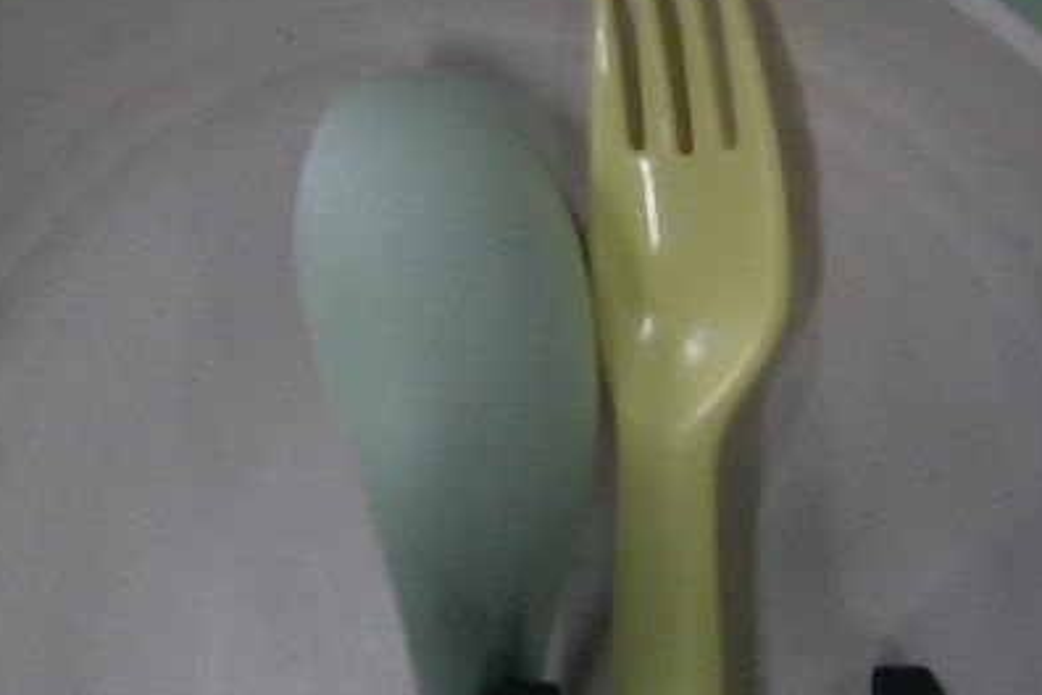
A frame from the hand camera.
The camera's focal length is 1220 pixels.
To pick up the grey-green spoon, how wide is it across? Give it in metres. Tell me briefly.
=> The grey-green spoon measures 0.03m across.
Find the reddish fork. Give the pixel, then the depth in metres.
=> I'd need a view that shows the reddish fork, and this one doesn't.
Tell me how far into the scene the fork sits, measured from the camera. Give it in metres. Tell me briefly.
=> The camera is separated from the fork by 0.15m.
